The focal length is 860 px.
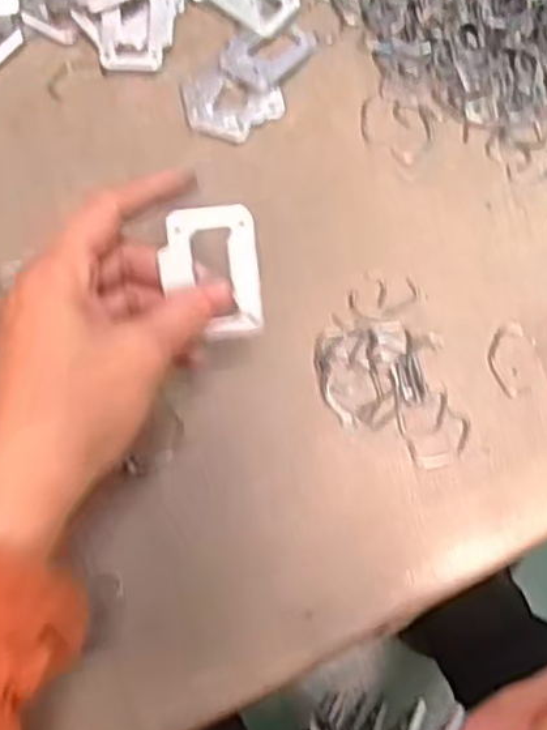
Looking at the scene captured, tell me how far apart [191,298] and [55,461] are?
0.085 metres

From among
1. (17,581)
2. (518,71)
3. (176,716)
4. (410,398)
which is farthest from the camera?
(518,71)

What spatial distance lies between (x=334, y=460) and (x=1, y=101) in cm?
26.2

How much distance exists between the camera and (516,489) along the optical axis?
391mm

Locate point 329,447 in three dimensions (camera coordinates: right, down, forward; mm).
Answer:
(26, 37, 399)

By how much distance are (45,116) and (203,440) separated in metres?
0.198

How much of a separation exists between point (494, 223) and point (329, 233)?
0.281ft

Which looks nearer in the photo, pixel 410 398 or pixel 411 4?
pixel 410 398

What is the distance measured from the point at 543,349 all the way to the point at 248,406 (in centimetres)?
14.5

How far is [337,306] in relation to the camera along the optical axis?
1.372 feet

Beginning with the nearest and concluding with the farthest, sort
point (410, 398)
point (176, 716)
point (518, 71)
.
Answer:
point (176, 716)
point (410, 398)
point (518, 71)

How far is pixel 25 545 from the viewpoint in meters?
0.273

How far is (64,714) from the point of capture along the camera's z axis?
360mm

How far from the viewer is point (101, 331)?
0.302 meters

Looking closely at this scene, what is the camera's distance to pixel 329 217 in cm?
43.5

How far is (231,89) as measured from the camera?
453mm

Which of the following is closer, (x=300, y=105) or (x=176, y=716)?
(x=176, y=716)

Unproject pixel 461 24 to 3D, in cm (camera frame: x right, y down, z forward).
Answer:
(10.4, -18.8, 45.9)

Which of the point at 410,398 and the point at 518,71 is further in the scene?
the point at 518,71

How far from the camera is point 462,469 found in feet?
1.297

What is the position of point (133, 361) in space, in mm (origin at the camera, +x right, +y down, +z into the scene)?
(-48, -2, 301)

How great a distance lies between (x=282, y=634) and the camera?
14.92 inches

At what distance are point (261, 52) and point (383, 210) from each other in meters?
0.115
